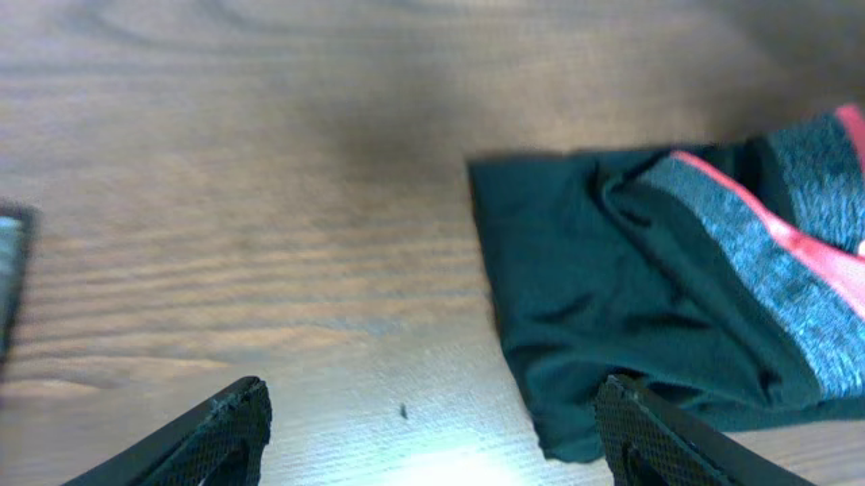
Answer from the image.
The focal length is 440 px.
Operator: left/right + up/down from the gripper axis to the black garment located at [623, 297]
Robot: 12 centimetres to the right; 8 centimetres down.
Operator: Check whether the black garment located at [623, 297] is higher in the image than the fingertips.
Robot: Yes.
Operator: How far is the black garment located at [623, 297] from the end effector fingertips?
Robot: 22 centimetres.
